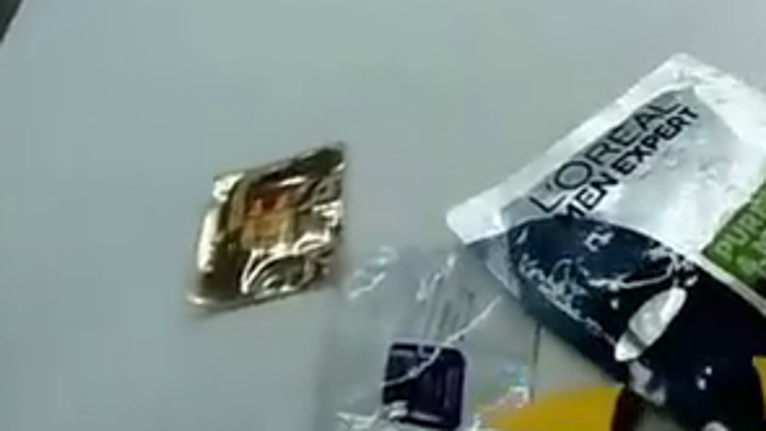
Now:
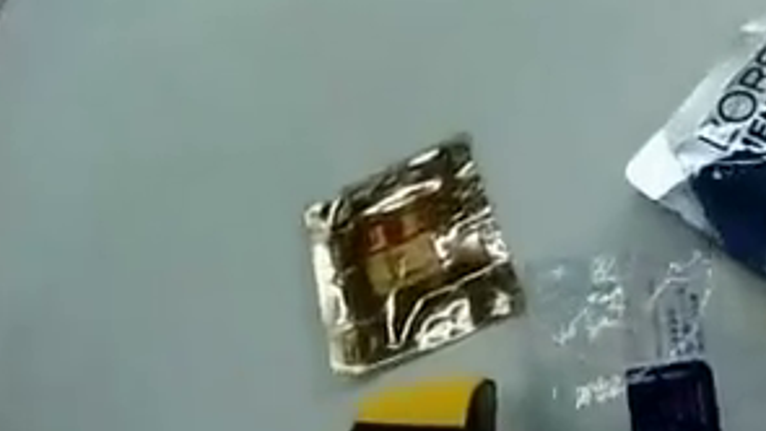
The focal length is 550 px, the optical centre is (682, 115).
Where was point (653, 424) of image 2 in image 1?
[401, 394]
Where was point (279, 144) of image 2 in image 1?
[213, 131]
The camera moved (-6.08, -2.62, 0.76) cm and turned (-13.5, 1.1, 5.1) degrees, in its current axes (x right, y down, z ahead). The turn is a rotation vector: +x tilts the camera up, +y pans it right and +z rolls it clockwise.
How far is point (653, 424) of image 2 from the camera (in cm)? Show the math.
In image 1: (401, 394)
Lens distortion: too large to triangulate
Estimated depth ≈ 12.1 cm
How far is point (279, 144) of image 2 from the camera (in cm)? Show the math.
In image 1: (213, 131)
Lens distortion: too large to triangulate
Estimated depth ≈ 16.4 cm
